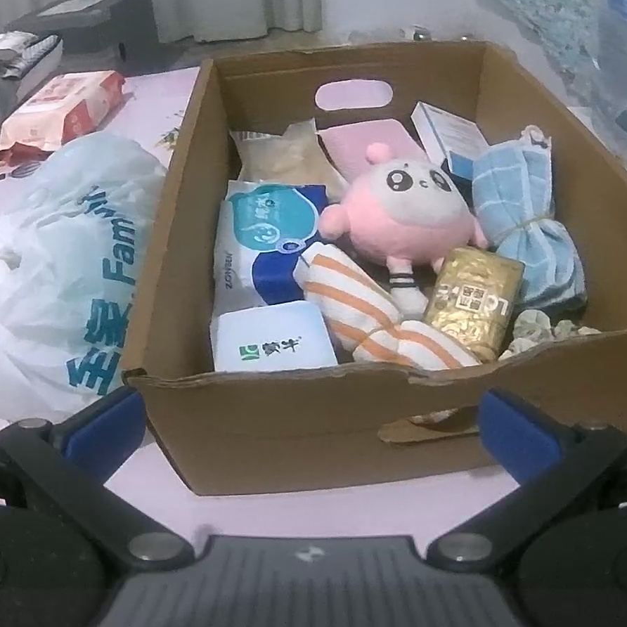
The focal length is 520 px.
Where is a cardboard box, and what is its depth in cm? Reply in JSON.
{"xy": [301, 429], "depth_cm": 24.0}
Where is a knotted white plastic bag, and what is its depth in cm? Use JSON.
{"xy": [39, 318], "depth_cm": 29.0}
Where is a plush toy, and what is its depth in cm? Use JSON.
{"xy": [402, 213], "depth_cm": 37.4}
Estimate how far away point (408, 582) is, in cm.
5.0
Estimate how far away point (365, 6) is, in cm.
201.6
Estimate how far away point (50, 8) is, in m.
1.936
